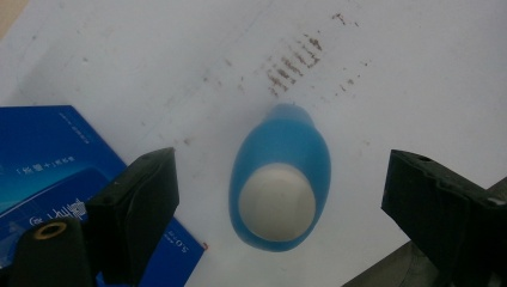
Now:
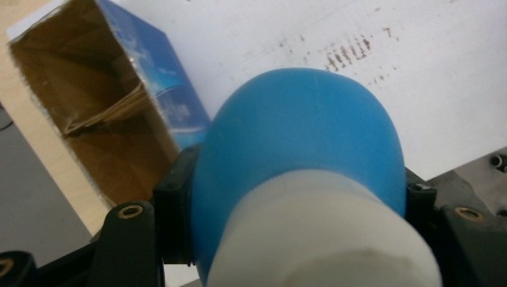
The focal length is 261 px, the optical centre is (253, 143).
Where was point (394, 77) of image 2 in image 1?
[368, 75]
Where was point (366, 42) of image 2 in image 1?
[314, 41]
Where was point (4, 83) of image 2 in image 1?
out of view
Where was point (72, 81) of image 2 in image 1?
out of view
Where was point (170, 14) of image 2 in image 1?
[72, 83]
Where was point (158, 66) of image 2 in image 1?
[20, 167]
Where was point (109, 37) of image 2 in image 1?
out of view
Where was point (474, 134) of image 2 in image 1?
out of view
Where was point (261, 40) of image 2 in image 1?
[179, 80]
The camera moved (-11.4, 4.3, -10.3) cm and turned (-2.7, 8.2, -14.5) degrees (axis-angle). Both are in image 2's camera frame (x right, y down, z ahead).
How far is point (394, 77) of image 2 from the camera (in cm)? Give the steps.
In image 1: (368, 75)
Lens distortion: small
Without the rotation = (368, 75) rotated by (2.7, -8.2, 14.5) degrees = (341, 91)
Shift in x = 341 - 394 = -53 px
Pixels from centre = 341 - 253 = 88 px
Depth = (focal length * move right - pixels from centre * move ahead) / shift = (261 * (-11.4) - 88 * (-10.3)) / (-53) = (-2975.4 - (-906.4)) / (-53) = -2069 / (-53) = 39.0 cm
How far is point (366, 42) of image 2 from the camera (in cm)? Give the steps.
In image 1: (314, 41)
Lens distortion: small
Without the rotation = (314, 41) rotated by (2.7, -8.2, 14.5) degrees = (301, 44)
Shift in x = 301 - 366 = -65 px
Pixels from centre = 301 - 253 = 48 px
Depth = (focal length * move right - pixels from centre * move ahead) / shift = (261 * (-11.4) - 48 * (-10.3)) / (-65) = (-2975.4 - (-494.4)) / (-65) = -2481 / (-65) = 38.2 cm
